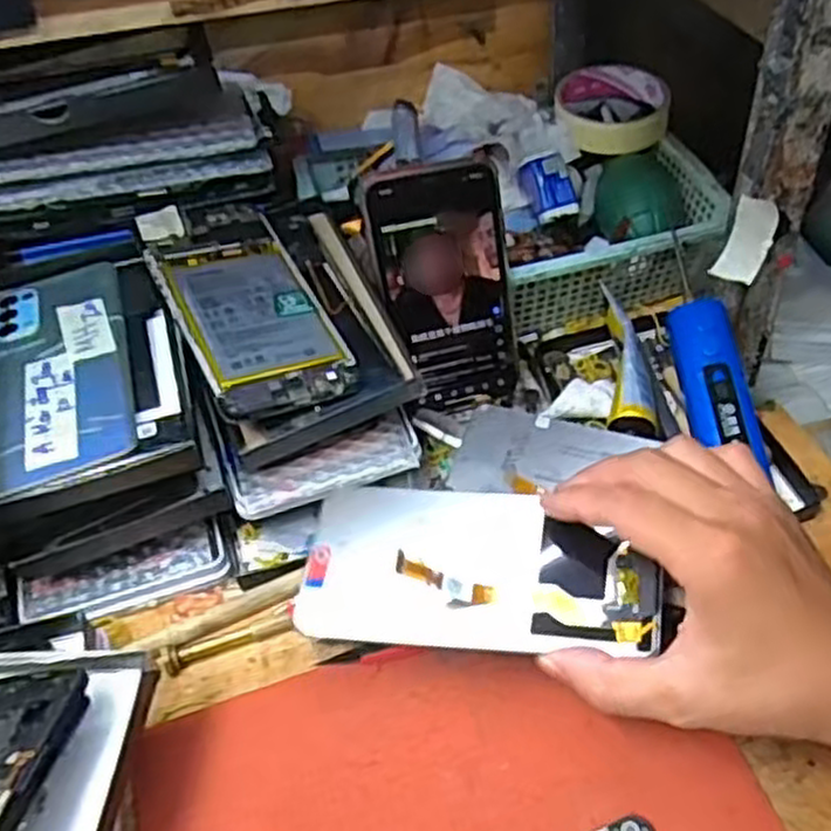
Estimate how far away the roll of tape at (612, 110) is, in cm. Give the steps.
Edges: (554, 108), (670, 108)
Physical size parallel to the image plane: about 8.6 cm
Size in the image = 670 - 554 = 116 px
Focal length: about 850 px
Distance from the camera = focal length * physical size / size in the image = 850 * 8.6 / 116 = 63.0 cm
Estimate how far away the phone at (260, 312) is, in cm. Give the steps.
Edges: (174, 207), (281, 413)
Physical size parallel to the image plane: about 12.7 cm
Size in the image = sqrt((281 - 174)^2 + (413 - 207)^2) = 232 px
Distance from the camera = focal length * physical size / size in the image = 850 * 12.7 / 232 = 46.5 cm
